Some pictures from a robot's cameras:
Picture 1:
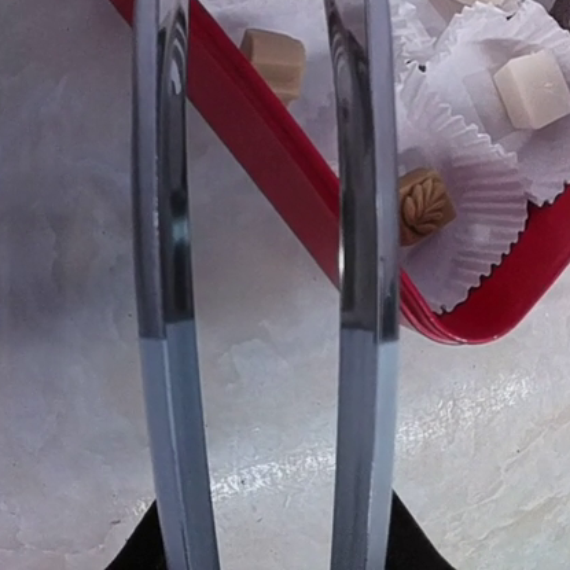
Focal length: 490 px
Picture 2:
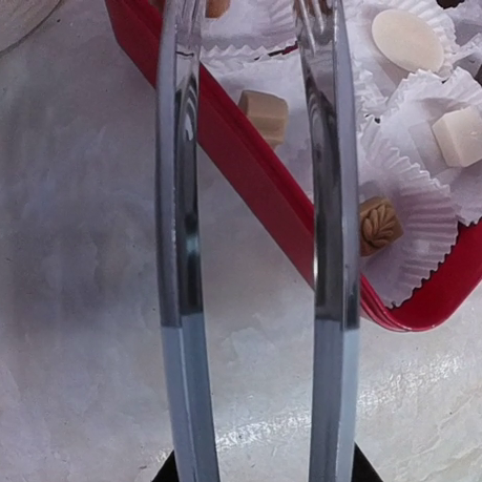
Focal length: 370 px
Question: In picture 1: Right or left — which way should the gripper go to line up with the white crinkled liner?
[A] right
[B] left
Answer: A

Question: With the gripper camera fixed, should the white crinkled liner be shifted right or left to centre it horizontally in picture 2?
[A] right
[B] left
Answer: B

